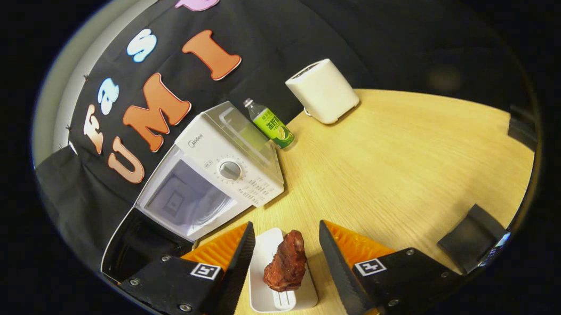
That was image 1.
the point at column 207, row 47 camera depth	56.7 centimetres
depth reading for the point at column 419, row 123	20.8 centimetres
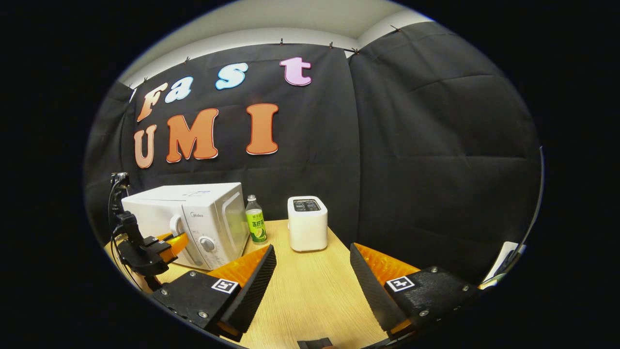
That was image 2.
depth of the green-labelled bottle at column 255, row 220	50.1 centimetres
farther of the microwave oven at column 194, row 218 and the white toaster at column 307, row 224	The white toaster
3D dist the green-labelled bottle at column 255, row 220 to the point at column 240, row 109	64.4 centimetres
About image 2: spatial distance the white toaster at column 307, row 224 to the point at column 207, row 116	79.7 centimetres
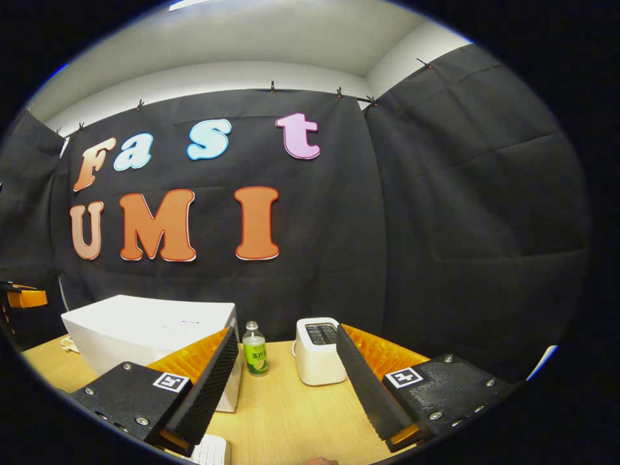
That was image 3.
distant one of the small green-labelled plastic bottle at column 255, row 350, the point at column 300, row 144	The point at column 300, row 144
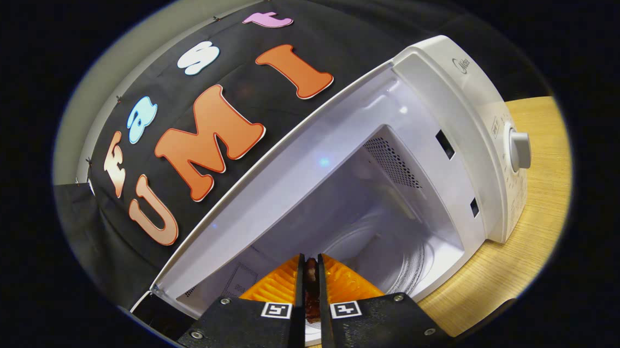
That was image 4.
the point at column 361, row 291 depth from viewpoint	7.5 centimetres
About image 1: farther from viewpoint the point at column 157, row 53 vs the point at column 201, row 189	The point at column 157, row 53
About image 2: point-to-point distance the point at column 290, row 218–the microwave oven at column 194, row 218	27.9 centimetres
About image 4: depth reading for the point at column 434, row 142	8.8 centimetres
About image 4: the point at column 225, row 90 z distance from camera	50.6 centimetres
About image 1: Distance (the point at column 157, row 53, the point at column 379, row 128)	98.1 centimetres
